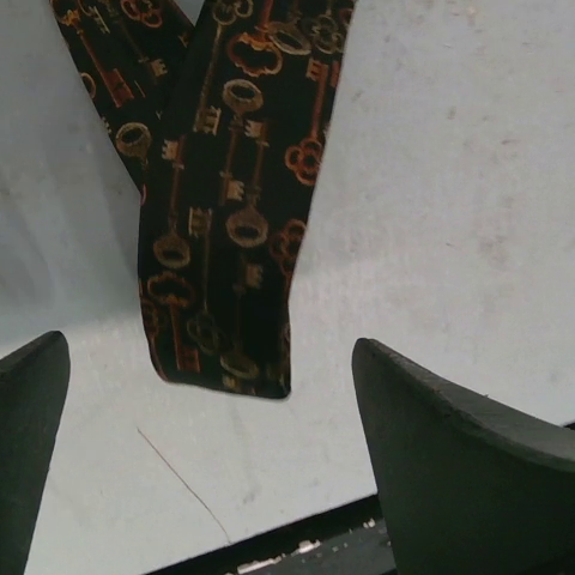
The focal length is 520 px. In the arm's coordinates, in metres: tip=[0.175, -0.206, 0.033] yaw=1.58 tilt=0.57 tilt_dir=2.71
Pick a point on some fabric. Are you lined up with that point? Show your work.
Fabric: pixel (212, 90)
Going straight down, the gripper lands at: (205, 349)
Error right in the picture ~ -0.002 m
Error up in the picture ~ 0.070 m
Picture right, in the arm's axes = (cos(yaw), sin(yaw)) = (cos(1.58), sin(1.58)) = (-0.009, 1.000)
Picture up, in the arm's axes = (-sin(yaw), cos(yaw)) = (-1.000, -0.009)
Move = error right * picture right + error up * picture up = -0.002 * (-0.009, 1.000) + 0.070 * (-1.000, -0.009) = (-0.070, -0.003) m
New position = tip + move = (0.175, -0.206) + (-0.070, -0.003) = (0.105, -0.209) m
Distance to move = sqrt((-0.070)**2 + (-0.003)**2) = 0.070 m
Lined up (within 0.02 m)? 0.070 >= 0.02, so no
